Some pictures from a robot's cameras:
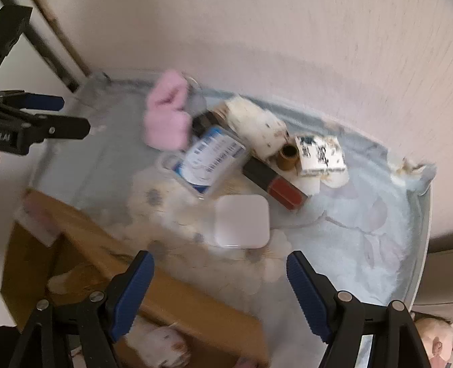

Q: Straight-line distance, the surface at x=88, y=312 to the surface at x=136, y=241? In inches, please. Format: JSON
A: {"result_in": 8.8}
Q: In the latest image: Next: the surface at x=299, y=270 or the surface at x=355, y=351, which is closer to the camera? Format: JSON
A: {"result": "surface at x=355, y=351"}
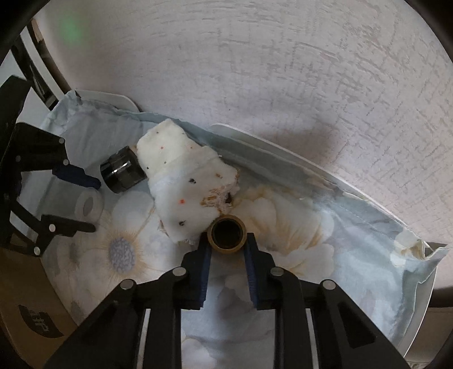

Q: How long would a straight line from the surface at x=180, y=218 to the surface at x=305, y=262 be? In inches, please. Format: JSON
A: {"result_in": 3.8}
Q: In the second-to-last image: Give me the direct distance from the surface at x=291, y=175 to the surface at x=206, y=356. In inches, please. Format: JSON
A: {"result_in": 9.5}
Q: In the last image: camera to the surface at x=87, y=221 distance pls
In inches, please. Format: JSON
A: {"result_in": 5.4}
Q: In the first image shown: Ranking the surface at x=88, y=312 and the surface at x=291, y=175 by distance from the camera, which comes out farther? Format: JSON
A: {"result": "surface at x=291, y=175"}
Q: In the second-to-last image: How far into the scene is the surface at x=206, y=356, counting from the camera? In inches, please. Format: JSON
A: {"result_in": 7.2}
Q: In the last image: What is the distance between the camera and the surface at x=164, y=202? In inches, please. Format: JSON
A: {"result_in": 4.3}
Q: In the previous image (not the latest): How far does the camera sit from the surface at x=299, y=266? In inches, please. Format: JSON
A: {"result_in": 3.7}
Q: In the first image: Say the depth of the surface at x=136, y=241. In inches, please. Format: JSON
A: {"result_in": 10.3}
